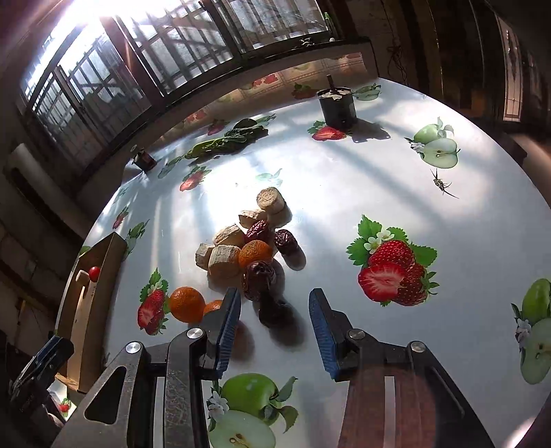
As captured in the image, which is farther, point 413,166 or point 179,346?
point 413,166

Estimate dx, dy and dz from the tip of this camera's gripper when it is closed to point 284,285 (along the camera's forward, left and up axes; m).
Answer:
(0.049, -0.009, -0.005)

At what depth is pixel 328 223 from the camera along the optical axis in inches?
7.85

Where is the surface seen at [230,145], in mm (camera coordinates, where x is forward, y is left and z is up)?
(376, 81, 179)

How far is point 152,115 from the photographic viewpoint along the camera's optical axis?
1113 millimetres

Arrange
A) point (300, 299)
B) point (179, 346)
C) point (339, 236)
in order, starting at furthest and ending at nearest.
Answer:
1. point (339, 236)
2. point (300, 299)
3. point (179, 346)

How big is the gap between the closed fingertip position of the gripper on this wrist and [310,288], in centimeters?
4.9

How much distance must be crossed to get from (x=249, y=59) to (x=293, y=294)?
1243mm

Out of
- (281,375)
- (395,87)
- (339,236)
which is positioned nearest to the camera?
(281,375)

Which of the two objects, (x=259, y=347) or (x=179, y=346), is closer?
(x=179, y=346)

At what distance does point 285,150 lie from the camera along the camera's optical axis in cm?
31.3

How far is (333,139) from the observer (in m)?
0.29

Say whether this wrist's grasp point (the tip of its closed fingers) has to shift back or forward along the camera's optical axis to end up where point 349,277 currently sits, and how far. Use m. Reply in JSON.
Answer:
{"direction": "forward", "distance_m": 0.030}

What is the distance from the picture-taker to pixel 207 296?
0.659 feet

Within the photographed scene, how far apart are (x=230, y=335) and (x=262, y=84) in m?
0.61

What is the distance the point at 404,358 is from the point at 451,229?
147mm

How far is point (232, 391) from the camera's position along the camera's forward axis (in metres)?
0.14

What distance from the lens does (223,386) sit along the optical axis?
5.51 inches

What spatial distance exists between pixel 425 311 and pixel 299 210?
157mm

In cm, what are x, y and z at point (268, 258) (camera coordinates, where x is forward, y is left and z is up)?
(18.1, 0.3, -1.7)

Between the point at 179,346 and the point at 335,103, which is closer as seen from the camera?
the point at 179,346

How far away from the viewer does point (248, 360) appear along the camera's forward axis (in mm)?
149

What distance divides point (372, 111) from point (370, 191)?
0.22 metres

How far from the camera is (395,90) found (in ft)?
0.95

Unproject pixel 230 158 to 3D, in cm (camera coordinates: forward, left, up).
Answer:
(36.6, 7.6, 14.7)

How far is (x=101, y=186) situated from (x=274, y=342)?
77.47 inches

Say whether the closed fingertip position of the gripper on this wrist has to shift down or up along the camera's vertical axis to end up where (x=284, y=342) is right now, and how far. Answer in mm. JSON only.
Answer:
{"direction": "down", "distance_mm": 43}
